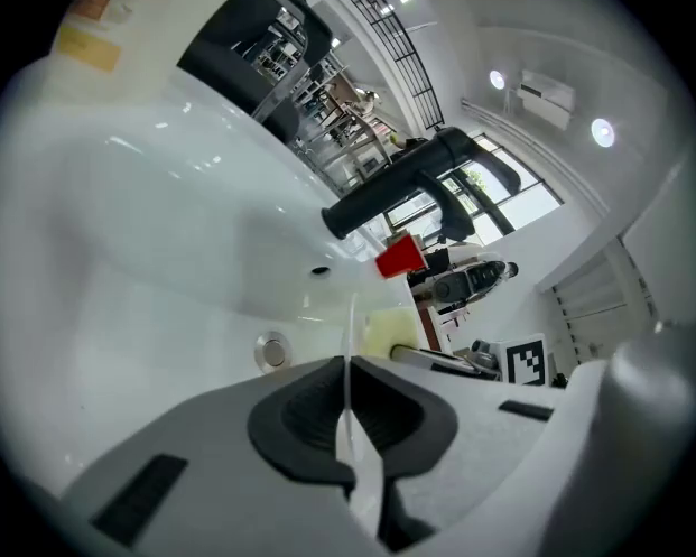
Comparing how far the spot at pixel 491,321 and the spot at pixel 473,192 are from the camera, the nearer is the spot at pixel 491,321.
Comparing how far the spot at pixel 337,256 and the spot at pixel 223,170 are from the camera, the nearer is the spot at pixel 223,170.
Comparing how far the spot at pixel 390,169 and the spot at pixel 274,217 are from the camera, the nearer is the spot at pixel 274,217.
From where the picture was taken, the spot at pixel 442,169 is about 5.7in away.
